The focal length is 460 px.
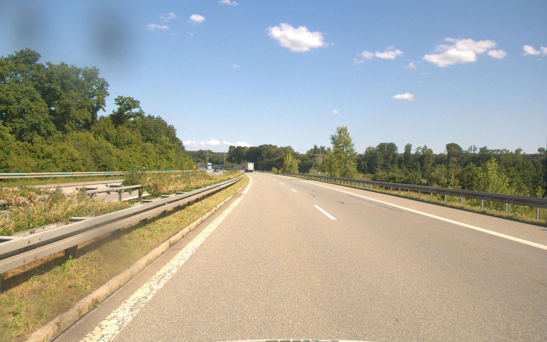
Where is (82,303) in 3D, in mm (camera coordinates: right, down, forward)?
(-2089, 1380, 4918)

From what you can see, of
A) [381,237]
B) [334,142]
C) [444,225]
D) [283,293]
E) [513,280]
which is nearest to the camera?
[283,293]

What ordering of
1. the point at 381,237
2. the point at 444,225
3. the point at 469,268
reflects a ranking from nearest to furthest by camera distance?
the point at 469,268, the point at 381,237, the point at 444,225

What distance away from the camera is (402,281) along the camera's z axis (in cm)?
636

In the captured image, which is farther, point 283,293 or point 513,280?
point 513,280

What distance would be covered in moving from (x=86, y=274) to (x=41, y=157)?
3790 centimetres

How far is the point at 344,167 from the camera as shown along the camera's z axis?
69.2 meters

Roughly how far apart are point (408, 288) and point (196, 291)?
2736 mm

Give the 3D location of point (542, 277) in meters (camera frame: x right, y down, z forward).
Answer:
(3.80, 1.50, 6.61)

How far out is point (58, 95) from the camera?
73071mm

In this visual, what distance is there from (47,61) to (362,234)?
79.1 metres

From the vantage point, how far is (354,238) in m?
10.3

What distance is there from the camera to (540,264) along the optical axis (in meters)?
7.57

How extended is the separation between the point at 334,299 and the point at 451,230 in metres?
7.49

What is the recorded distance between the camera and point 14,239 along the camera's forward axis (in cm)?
469

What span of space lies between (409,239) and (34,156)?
35984 millimetres

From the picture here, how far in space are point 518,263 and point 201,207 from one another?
33.2 ft

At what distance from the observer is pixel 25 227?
5582 millimetres

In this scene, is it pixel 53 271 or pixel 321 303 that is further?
pixel 53 271

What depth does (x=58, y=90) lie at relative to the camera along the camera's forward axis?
7143 centimetres

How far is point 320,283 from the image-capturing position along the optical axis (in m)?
6.23

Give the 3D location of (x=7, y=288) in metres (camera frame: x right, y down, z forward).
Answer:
(-2.93, 1.25, 5.00)
